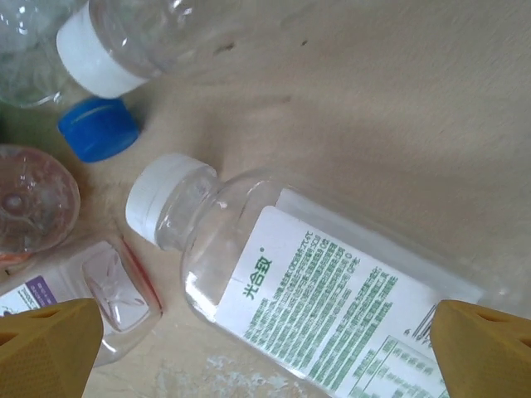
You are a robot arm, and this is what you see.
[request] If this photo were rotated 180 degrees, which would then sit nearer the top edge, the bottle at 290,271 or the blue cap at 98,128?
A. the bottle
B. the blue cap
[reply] A. the bottle
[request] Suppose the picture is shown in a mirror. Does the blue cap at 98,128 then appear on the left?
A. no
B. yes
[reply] A. no
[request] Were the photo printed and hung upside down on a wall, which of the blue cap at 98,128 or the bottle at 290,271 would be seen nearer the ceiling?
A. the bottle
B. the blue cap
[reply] A. the bottle
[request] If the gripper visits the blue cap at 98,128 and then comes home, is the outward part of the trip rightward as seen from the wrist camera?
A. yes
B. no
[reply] B. no
